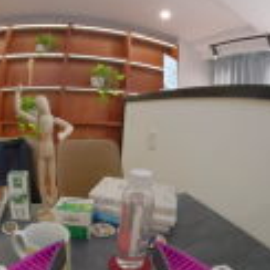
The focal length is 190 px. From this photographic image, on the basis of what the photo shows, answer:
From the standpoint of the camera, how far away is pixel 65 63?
7.028 feet

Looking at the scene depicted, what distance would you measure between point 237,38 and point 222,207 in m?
2.381

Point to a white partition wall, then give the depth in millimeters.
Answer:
(269,175), 432 millimeters

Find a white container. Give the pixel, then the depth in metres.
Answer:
[105,202], 0.474 metres

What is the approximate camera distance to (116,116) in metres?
2.648

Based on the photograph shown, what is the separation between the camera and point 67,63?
2161 millimetres

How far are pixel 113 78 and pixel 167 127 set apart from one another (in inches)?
63.78

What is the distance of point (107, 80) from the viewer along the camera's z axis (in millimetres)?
2326

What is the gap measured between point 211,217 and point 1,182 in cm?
102.4

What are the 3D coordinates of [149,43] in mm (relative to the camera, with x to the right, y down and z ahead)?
(251, -1373, 2640)

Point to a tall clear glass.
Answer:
(131, 220)

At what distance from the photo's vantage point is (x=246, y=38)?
190.7cm

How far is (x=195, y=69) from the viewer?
9.061 ft

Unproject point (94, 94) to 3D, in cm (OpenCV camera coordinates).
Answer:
(-52.3, -55.3, 248.7)

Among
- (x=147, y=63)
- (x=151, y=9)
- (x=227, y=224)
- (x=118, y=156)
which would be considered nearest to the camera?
(x=227, y=224)

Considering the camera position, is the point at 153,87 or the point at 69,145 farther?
the point at 153,87

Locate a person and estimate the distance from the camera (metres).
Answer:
(49, 142), 0.432 metres

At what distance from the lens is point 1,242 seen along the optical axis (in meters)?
0.304

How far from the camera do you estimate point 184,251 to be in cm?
38.1

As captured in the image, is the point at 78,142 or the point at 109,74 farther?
the point at 109,74

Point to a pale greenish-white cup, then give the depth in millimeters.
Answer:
(36, 237), 263 millimeters

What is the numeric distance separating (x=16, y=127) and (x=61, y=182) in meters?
1.606
